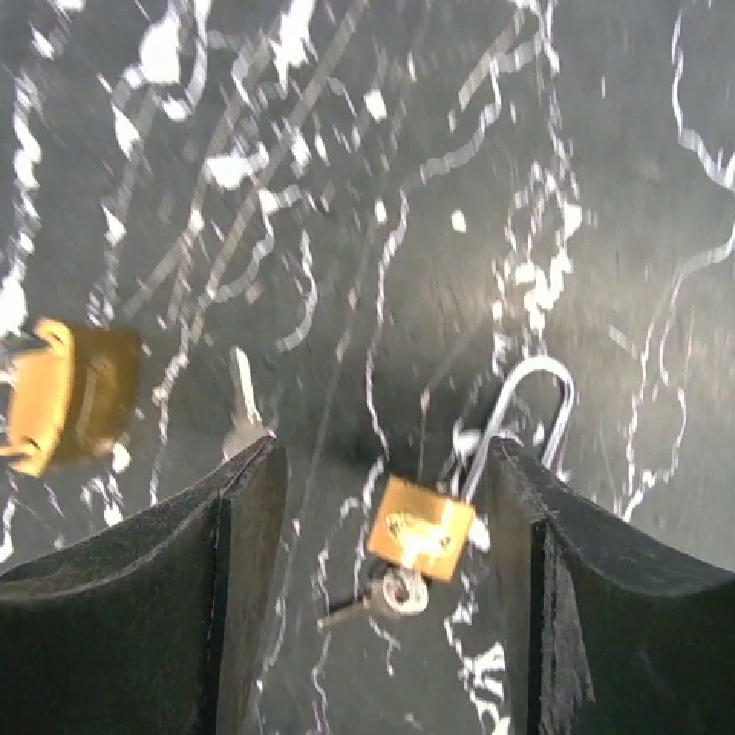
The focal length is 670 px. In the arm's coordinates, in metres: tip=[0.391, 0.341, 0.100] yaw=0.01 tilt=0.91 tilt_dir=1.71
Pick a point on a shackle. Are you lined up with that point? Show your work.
Shackle: at (533, 362)
Spot straight below the gripper: (427, 432)
Offset right in the picture ≈ 0.035 m
Offset up in the picture ≈ 0.024 m
Picture right, in the arm's axes = (cos(yaw), sin(yaw)) = (cos(0.01), sin(0.01)) = (1.000, 0.010)
Picture up, in the arm's axes = (-sin(yaw), cos(yaw)) = (-0.010, 1.000)
Move = offset right · picture right + offset up · picture up = 0.035 · (1.000, 0.010) + 0.024 · (-0.010, 1.000) = (0.035, 0.024) m
New position = tip + move = (0.391, 0.341) + (0.035, 0.024) = (0.426, 0.365) m
Length of the move = √(0.035² + 0.024²) = 0.042 m
Lined up (within 0.02 m)? 0.042 ≥ 0.02, so no
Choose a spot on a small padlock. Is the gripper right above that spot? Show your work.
Small padlock: at (421, 525)
Spot straight below the gripper: (427, 432)
Offset right in the picture ≈ 0.000 m
Offset up in the picture ≈ -0.029 m
Picture right, in the arm's axes = (cos(yaw), sin(yaw)) = (cos(0.01), sin(0.01)) = (1.000, 0.010)
Picture up, in the arm's axes = (-sin(yaw), cos(yaw)) = (-0.010, 1.000)
Move = offset right · picture right + offset up · picture up = 0.000 · (1.000, 0.010) + (-0.029) · (-0.010, 1.000) = (0.000, -0.029) m
New position = tip + move = (0.391, 0.341) + (0.000, -0.029) = (0.391, 0.312) m
Length of the move = √(0.000² + (-0.029)²) = 0.029 m
Lined up (within 0.02 m)? 0.029 ≥ 0.02, so no
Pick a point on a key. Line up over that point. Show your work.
Key: at (372, 597)
Spot straight below the gripper: (427, 432)
Offset right in the picture ≈ -0.020 m
Offset up in the picture ≈ -0.057 m
Picture right, in the arm's axes = (cos(yaw), sin(yaw)) = (cos(0.01), sin(0.01)) = (1.000, 0.010)
Picture up, in the arm's axes = (-sin(yaw), cos(yaw)) = (-0.010, 1.000)
Move = offset right · picture right + offset up · picture up = -0.020 · (1.000, 0.010) + (-0.057) · (-0.010, 1.000) = (-0.019, -0.057) m
New position = tip + move = (0.391, 0.341) + (-0.019, -0.057) = (0.372, 0.284) m
Length of the move = √((-0.019)² + (-0.057)²) = 0.060 m
Lined up before moving (within 0.02 m)? 0.060 ≥ 0.02, so no
